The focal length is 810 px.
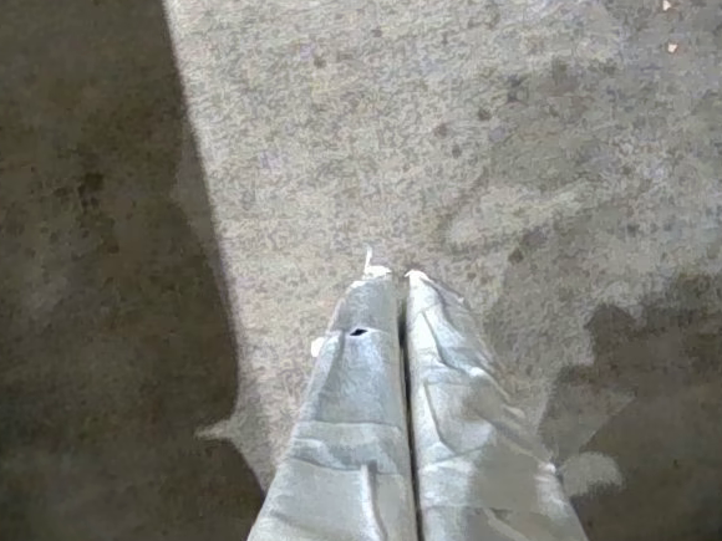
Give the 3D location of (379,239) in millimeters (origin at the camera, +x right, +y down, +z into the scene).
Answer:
(10, -18, 496)

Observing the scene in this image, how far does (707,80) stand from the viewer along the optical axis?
0.486m

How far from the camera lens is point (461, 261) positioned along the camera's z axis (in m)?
0.499

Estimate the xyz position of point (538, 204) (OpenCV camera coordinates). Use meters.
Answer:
(0.105, -0.038, 0.494)

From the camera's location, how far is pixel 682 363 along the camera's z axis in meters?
0.509

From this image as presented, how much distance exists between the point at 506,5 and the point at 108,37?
0.231 metres

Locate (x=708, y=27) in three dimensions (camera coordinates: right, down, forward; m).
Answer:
(0.197, -0.137, 0.482)

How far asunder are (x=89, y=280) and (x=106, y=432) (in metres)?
0.099

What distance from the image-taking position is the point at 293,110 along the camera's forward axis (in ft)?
1.593

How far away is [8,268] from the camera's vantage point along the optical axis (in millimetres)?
494

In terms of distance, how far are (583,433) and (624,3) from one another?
0.258 meters

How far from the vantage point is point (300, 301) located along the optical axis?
50.0cm

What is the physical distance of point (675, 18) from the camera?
0.481 meters

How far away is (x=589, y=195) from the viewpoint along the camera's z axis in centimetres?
49.4

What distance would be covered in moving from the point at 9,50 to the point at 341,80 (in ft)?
0.646

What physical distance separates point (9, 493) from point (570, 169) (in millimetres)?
413

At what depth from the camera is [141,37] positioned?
479 mm

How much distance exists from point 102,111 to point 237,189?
3.62 inches
